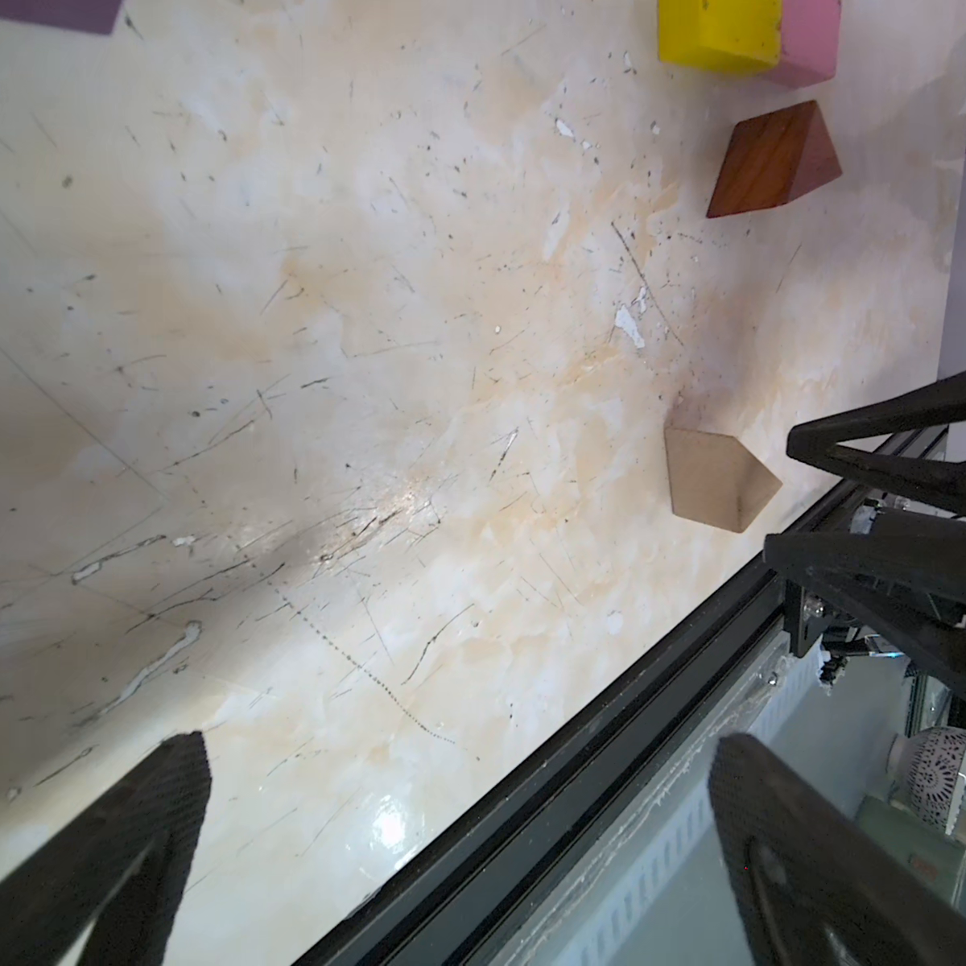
teleop check: sideways distance from claw to the brown block located at x=782, y=158? [millimetres] Answer in a sentence. The lateral offset of the brown block located at x=782, y=158 from the gripper fingertips is 123 mm right.
How far ahead of the fingertips, along the gripper's axis, is the brown block located at x=782, y=158? [millimetres] Answer in a sentence. In the gripper's forward direction, the gap from the tips to the brown block located at x=782, y=158 measures 166 mm.
vertical gripper-frame offset to the brown block located at x=782, y=158? [millimetres] Answer in a sentence. The up/down offset of the brown block located at x=782, y=158 from the tool axis, in the gripper frame, is 92 mm up.
